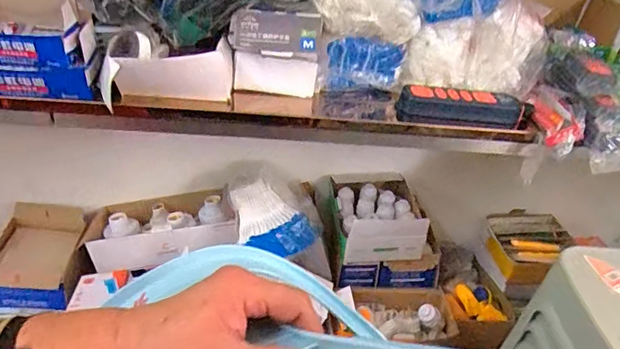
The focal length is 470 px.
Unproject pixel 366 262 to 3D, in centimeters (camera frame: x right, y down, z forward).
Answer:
(11.3, 17.9, 95.7)

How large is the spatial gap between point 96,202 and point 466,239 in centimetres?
89.4

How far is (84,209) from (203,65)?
1.916 feet

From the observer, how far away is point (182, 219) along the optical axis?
993 mm

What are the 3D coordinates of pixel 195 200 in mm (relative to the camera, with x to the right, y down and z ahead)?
(-258, 58, 1066)

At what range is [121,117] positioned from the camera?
0.650 meters

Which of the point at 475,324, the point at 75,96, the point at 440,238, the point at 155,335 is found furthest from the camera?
the point at 440,238

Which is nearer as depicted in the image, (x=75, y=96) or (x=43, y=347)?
(x=43, y=347)

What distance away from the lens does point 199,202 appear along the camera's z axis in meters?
1.064

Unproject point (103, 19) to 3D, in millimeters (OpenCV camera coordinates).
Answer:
(-277, -209, 635)

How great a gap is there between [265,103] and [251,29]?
0.363 feet

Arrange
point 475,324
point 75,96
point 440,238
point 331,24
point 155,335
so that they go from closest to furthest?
point 155,335
point 75,96
point 331,24
point 475,324
point 440,238

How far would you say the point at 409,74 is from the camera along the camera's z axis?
76.6 cm

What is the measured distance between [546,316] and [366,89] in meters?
0.416

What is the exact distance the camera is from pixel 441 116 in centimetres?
73.6

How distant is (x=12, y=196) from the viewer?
1.026 meters

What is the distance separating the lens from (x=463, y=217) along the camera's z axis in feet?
3.938

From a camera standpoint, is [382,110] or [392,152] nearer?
[382,110]

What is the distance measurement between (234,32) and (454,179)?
737 millimetres

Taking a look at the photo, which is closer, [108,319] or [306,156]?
[108,319]

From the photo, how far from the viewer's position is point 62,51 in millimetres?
593

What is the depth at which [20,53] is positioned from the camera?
58.1 centimetres

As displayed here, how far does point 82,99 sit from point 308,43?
1.046 ft
